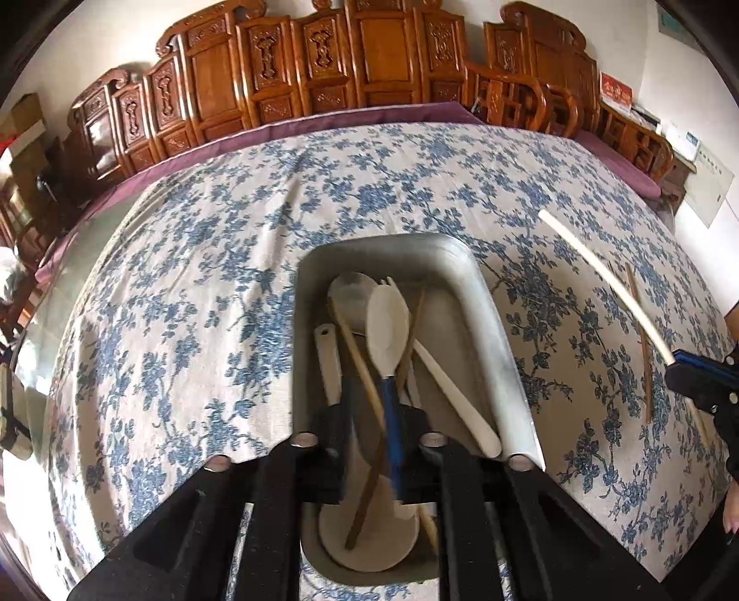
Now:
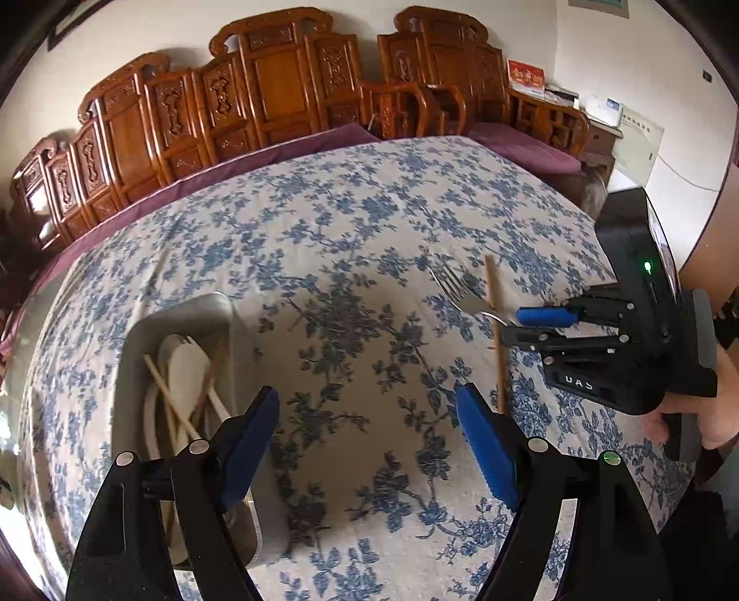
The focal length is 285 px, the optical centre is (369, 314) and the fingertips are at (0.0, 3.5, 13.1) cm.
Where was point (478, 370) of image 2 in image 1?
[634, 358]
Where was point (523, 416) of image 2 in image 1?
[658, 401]
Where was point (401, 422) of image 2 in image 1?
[593, 394]
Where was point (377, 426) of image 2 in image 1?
[577, 396]
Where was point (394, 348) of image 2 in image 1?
[582, 327]
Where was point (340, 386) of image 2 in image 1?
[548, 355]
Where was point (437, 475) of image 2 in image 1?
[614, 442]
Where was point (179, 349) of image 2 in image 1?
[378, 289]
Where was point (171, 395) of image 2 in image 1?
[367, 343]
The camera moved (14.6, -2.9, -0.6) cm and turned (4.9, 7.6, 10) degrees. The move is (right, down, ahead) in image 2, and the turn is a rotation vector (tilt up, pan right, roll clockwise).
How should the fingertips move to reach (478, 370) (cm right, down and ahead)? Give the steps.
In image 1: (634, 358)
Lens distortion: too large to triangulate
Estimated depth ≈ 21.7 cm
Right of the camera ≈ 9.0 cm
Down from the camera ≈ 4.5 cm
Offset = (right, down, depth) - fingertips = (9.0, 4.5, 21.7) - (0.0, 3.5, 13.1) = (9.0, 1.0, 8.6) cm
Is that point where the fingertips would close? no
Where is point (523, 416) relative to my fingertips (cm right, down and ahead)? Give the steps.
In image 1: (658, 401)
Lens distortion: too large to triangulate
Estimated depth ≈ 18.9 cm
Right of the camera ≈ 12.2 cm
Down from the camera ≈ 8.0 cm
Offset = (right, down, depth) - fingertips = (12.2, 8.0, 18.9) - (0.0, 3.5, 13.1) = (12.2, 4.5, 5.8) cm
Is that point where the fingertips would close? no
